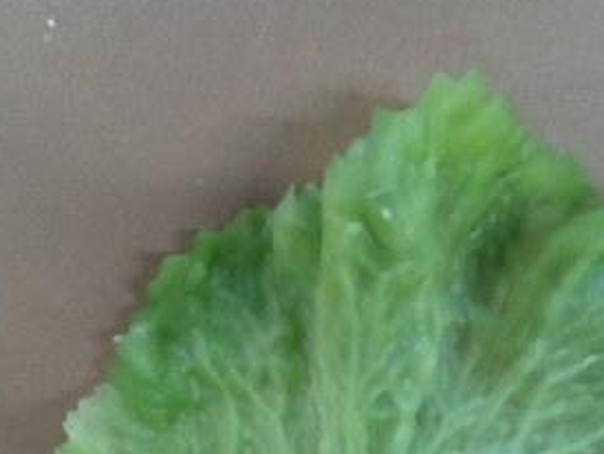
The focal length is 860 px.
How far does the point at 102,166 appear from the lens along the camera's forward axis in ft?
0.50

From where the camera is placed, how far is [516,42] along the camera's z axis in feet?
0.51

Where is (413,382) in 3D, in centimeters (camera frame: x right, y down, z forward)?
(1.9, 2.7, 14.5)

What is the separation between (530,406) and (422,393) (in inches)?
0.82

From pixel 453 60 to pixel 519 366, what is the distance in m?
0.06

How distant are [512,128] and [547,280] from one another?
0.03 m

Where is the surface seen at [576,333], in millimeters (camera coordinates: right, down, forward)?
(48, 19, 151)

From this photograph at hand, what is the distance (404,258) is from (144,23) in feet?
0.19

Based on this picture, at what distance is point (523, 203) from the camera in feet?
0.50

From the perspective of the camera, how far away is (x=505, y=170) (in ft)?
0.49

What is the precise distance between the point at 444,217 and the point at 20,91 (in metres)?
0.07

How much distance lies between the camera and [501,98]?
15.3 centimetres

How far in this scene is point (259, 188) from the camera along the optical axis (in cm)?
15.5

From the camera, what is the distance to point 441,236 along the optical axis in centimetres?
14.6

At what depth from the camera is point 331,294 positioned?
0.479 feet

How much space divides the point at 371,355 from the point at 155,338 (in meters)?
0.04

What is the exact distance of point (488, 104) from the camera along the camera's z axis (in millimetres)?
150

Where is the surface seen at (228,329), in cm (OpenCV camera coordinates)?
(-1.3, 1.9, 15.3)
